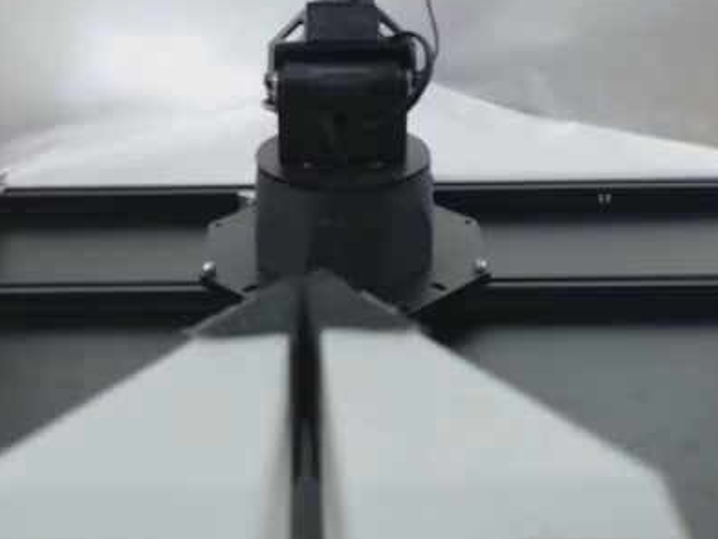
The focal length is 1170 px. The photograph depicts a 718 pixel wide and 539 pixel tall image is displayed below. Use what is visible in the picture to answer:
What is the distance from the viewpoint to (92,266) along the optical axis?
826 mm

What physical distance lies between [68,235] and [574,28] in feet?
1.707

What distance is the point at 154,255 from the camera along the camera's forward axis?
842 millimetres

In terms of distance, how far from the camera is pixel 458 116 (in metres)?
1.148

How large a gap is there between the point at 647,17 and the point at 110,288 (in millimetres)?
610

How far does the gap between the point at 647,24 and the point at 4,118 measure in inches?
23.70

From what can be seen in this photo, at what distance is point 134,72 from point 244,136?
0.119 metres

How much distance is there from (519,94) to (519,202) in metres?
0.262

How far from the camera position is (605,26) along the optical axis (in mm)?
1109

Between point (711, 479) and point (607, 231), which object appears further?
point (607, 231)

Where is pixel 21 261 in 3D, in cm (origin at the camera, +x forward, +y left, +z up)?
(83.4, 24.5, 0.6)

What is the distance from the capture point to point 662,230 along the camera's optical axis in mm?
879

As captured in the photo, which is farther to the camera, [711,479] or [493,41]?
[493,41]

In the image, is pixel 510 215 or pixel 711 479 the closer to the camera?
pixel 711 479

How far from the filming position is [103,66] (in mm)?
1074

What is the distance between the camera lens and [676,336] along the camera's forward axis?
723mm

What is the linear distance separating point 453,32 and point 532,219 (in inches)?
11.35

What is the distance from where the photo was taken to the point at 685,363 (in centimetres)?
69.2

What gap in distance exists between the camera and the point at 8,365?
68.8 cm

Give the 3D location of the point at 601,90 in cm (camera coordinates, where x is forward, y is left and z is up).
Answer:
(113.6, -23.0, 17.0)

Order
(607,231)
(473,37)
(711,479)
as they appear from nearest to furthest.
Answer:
(711,479) < (607,231) < (473,37)

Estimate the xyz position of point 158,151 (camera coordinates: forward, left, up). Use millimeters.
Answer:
(1057, 182, 108)

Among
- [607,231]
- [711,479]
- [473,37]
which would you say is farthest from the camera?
[473,37]
